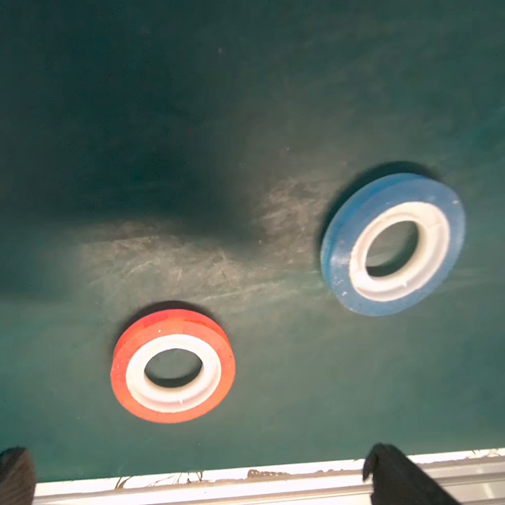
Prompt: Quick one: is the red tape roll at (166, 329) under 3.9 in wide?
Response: yes

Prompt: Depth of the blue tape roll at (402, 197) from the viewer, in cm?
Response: about 12.4 cm

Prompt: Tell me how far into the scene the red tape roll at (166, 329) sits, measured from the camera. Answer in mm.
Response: about 138 mm

